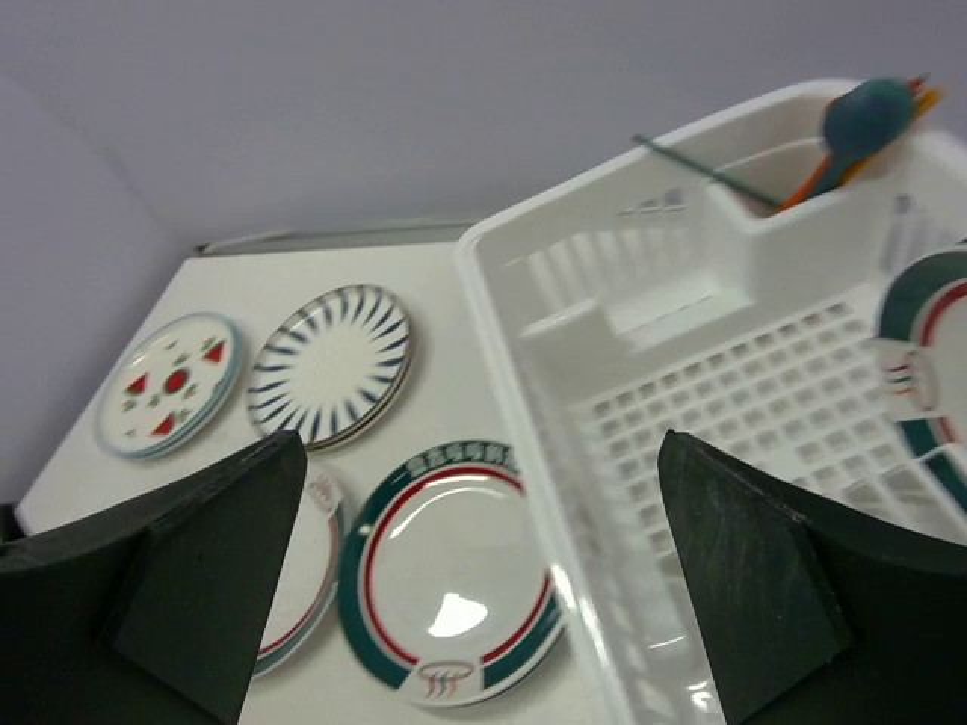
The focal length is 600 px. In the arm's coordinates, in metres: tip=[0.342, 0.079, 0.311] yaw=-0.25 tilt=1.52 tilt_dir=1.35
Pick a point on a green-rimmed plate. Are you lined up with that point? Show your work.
Green-rimmed plate: pixel (447, 607)
Spot straight below the gripper: (665, 668)
Gap right in the picture: about -0.151 m
Gap up in the picture: about 0.050 m
Picture right, in the arm's axes = (cos(yaw), sin(yaw)) = (cos(-0.25), sin(-0.25)) = (0.969, -0.247)
Picture up, in the arm's axes = (-sin(yaw), cos(yaw)) = (0.247, 0.969)
Move = gap right * picture right + gap up * picture up = -0.151 * (0.969, -0.247) + 0.050 * (0.247, 0.969) = (-0.134, 0.086) m
Goal = tip + move = (0.342, 0.079) + (-0.134, 0.086) = (0.208, 0.165) m
Length of the move = sqrt((-0.134)^2 + 0.086^2) = 0.159 m
Lined up (within 0.02 m)? 0.159 >= 0.02, so no
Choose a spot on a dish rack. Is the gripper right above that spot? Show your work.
Dish rack: pixel (642, 305)
Spot straight below the gripper: (665, 668)
Gap right in the picture: about 0.033 m (measured in the arm's xy plane; from this camera angle, the point appears left of the landing spot)
Gap up in the picture: about 0.285 m
Picture right, in the arm's axes = (cos(yaw), sin(yaw)) = (cos(-0.25), sin(-0.25)) = (0.969, -0.247)
Picture up, in the arm's axes = (-sin(yaw), cos(yaw)) = (0.247, 0.969)
Move = gap right * picture right + gap up * picture up = 0.033 * (0.969, -0.247) + 0.285 * (0.247, 0.969) = (0.102, 0.268) m
Goal = tip + move = (0.342, 0.079) + (0.102, 0.268) = (0.444, 0.347) m
Length of the move = sqrt(0.102^2 + 0.268^2) = 0.287 m
Lined up (within 0.02 m)? 0.287 >= 0.02, so no
